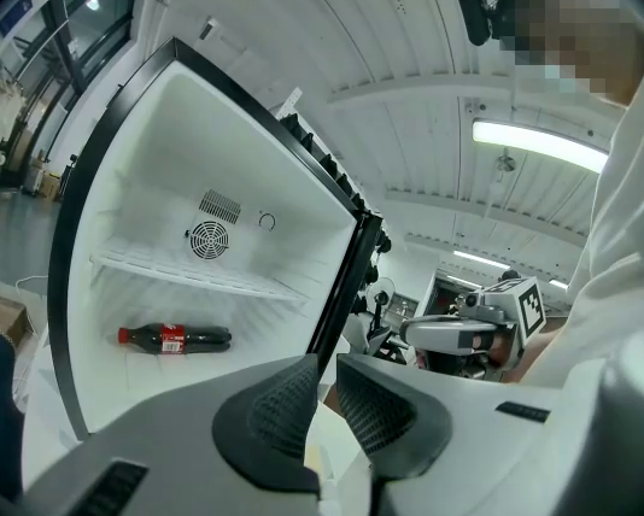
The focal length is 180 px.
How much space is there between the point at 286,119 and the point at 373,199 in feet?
8.576

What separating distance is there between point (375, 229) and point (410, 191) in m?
2.774

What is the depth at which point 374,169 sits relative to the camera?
2468mm

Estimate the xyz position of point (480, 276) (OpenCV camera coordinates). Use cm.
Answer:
(353.4, 37.3, 327.0)

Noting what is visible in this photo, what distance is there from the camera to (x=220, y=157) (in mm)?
248

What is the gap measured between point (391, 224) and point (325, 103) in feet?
8.676

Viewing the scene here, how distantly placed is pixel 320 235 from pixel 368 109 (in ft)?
6.191

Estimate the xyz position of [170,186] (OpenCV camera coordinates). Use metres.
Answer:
(-0.271, -0.132, 0.264)

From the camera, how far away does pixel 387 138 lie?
1813 millimetres

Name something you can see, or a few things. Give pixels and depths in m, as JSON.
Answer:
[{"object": "shelf", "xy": [200, 280], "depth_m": 0.206}, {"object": "cola bottle", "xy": [173, 340], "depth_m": 0.273}]

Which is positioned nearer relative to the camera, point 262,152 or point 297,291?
point 262,152

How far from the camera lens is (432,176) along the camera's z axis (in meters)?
2.090

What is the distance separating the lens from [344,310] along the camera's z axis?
1.167ft

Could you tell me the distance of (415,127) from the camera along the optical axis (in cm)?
150.4

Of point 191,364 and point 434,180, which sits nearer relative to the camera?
point 191,364

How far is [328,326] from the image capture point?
356 mm

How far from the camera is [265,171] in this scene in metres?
0.266
